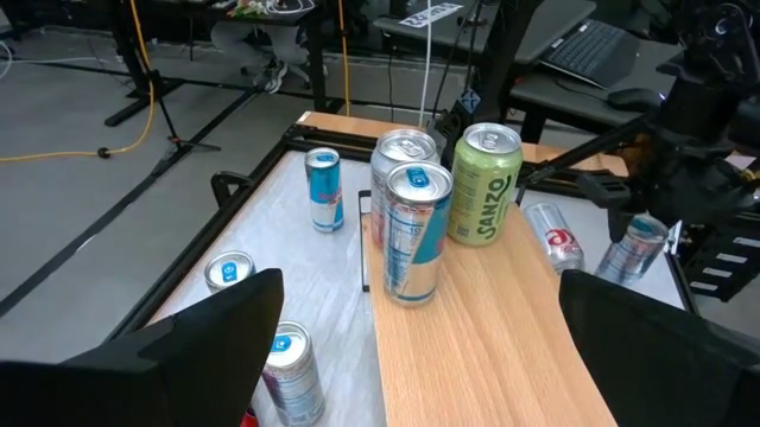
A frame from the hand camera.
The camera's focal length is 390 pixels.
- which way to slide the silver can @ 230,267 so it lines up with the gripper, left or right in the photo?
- right
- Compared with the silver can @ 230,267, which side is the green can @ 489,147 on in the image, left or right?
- right
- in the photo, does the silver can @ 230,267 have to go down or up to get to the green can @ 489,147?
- up
